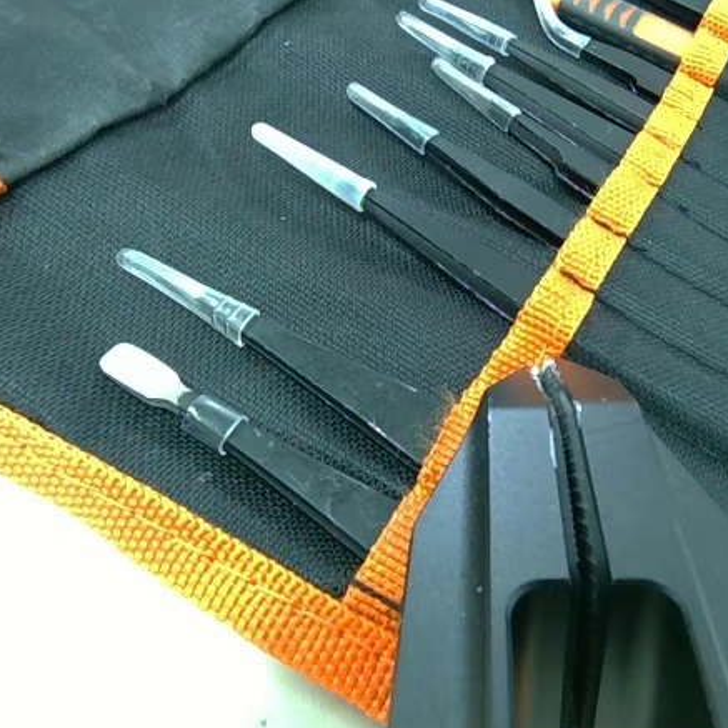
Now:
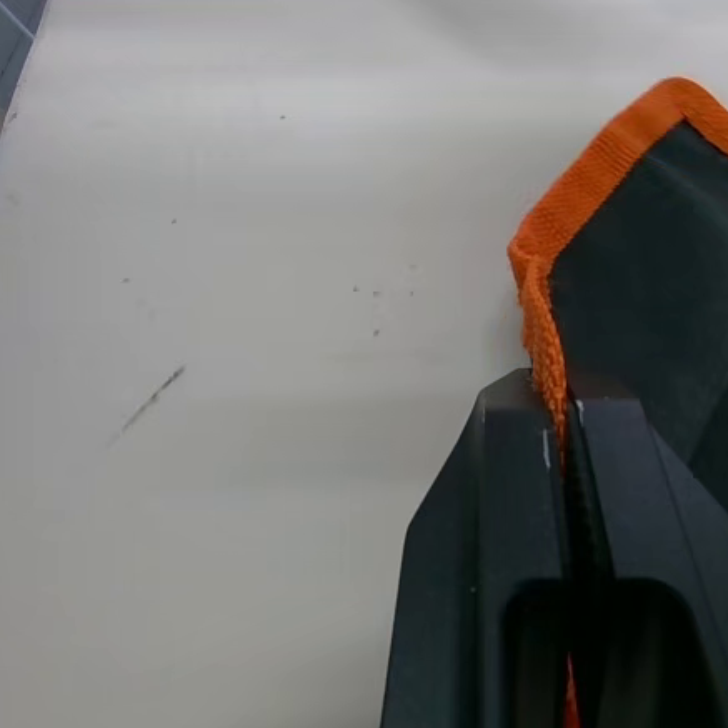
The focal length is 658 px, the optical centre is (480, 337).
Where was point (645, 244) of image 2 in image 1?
out of view
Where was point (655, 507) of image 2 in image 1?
on the gripper
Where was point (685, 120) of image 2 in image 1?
out of view
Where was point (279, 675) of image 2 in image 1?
out of view
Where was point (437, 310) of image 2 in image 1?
out of view
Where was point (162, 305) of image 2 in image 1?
out of view
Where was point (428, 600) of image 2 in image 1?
on the gripper
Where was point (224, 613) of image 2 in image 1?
out of view
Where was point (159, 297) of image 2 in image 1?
out of view
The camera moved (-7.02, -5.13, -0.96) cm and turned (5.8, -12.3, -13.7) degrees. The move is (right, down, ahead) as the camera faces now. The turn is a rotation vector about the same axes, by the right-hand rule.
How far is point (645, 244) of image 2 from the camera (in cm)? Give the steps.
Match in image 1: out of view, so can't triangulate
Depth by eye ≈ 14.4 cm
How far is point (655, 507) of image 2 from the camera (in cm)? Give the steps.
Match in image 1: it moves with the camera, so can't triangulate
Depth by eye ≈ 6.3 cm
